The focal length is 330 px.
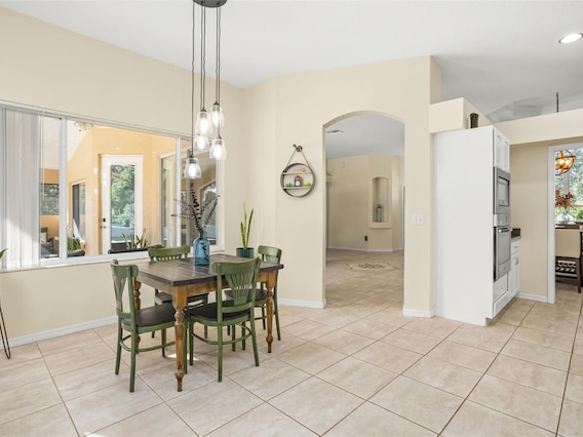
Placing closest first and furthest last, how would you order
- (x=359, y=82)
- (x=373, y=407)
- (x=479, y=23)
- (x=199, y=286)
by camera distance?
(x=373, y=407) → (x=199, y=286) → (x=479, y=23) → (x=359, y=82)

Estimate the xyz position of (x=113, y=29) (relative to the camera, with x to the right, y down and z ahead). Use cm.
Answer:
(-173, -185, 330)

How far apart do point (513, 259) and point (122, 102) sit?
5.06 metres

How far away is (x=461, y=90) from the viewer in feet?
15.4

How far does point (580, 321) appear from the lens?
354 centimetres

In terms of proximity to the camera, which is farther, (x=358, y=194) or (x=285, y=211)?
(x=358, y=194)

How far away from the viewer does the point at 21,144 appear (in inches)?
122

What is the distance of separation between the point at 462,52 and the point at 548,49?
0.88m

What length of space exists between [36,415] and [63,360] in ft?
2.71

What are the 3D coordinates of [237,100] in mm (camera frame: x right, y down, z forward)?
(-764, -1689, 4774)

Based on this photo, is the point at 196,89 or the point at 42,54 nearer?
the point at 42,54

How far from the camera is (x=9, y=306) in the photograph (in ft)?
9.98

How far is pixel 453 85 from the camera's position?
4542 millimetres

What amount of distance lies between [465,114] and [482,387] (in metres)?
2.69

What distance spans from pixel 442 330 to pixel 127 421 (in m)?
2.82

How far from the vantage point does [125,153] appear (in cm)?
413

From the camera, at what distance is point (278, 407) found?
6.72 ft

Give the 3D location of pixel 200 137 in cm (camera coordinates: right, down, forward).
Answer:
(-73, -65, 270)

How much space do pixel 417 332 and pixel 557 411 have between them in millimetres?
1360

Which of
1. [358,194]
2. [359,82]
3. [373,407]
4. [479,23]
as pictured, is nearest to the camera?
[373,407]

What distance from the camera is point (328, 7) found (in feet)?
9.52

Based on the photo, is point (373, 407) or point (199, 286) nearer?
point (373, 407)

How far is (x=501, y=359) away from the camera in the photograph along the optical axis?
2661mm
